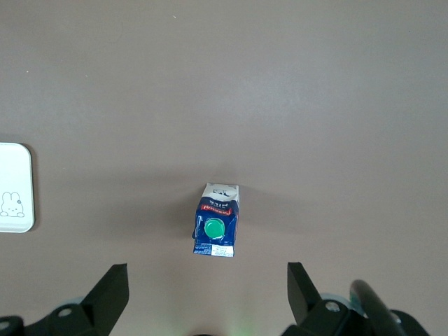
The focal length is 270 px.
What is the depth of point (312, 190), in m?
0.64
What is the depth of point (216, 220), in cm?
44.5
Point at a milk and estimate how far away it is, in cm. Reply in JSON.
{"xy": [217, 229], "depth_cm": 44.2}
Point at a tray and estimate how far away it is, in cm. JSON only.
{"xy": [14, 187], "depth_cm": 65.1}
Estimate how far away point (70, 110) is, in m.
0.62
